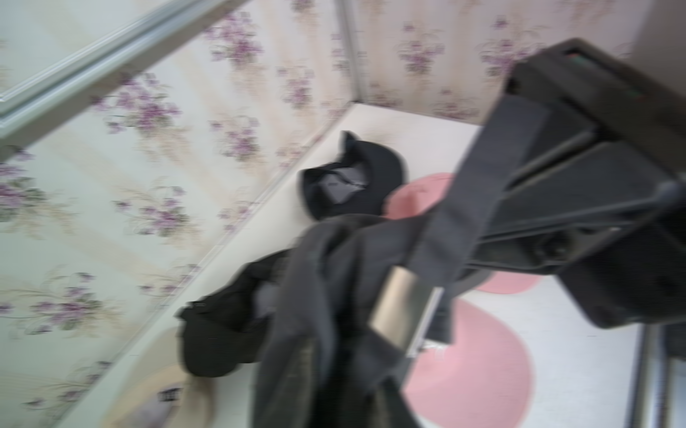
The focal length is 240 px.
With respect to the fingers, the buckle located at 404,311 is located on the right.
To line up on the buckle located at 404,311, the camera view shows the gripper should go up.
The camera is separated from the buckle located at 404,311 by 7.4 cm.
